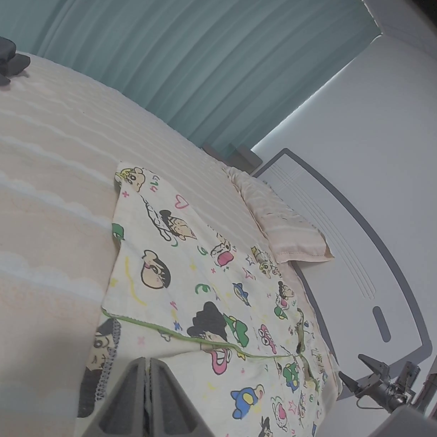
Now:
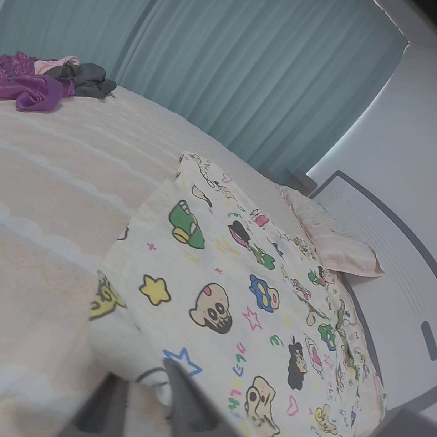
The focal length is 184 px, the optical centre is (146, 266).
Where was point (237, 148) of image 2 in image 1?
[179, 123]
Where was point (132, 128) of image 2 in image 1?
[40, 136]
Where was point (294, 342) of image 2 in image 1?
[263, 422]
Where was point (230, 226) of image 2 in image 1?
[196, 315]
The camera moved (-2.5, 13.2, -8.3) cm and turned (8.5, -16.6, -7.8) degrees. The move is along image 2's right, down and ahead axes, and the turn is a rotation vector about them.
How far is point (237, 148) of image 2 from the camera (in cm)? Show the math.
Same point in image 1: (179, 123)
Lens distortion: too large to triangulate
Depth by eye: about 125.6 cm
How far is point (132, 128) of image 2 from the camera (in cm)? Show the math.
Same point in image 1: (40, 136)
Lens distortion: too large to triangulate
Depth by eye: about 32.5 cm
